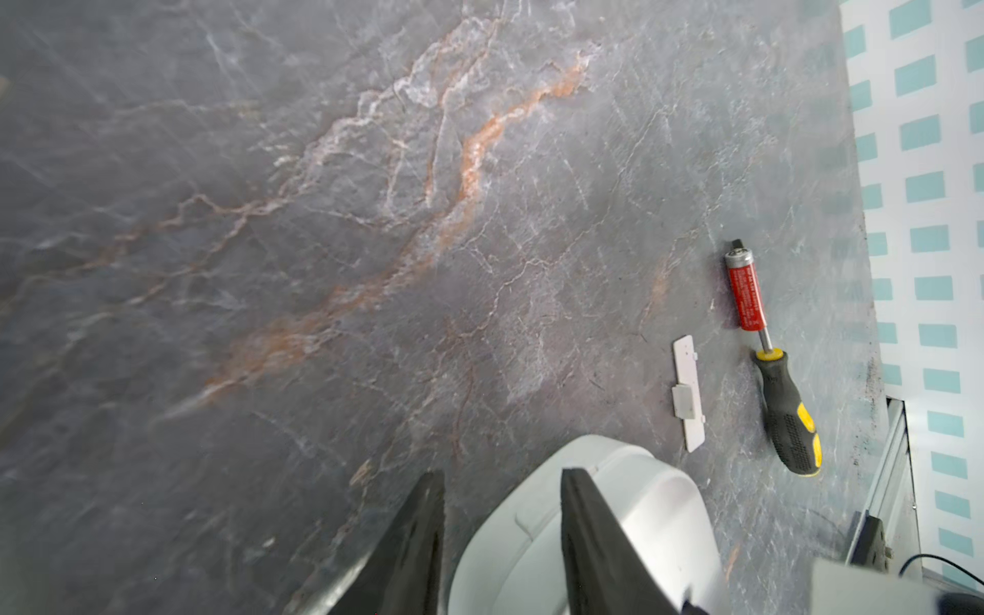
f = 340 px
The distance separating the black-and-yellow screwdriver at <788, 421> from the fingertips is 23.2 cm.
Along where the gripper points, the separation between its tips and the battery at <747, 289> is 12.6 cm.
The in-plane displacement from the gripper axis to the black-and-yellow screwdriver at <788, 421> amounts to 19.1 cm right and 8.0 cm down.
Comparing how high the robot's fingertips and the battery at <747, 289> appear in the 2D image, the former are lower.
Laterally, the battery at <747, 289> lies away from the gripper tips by 15.2 cm right.
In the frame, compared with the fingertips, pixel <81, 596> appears lower.
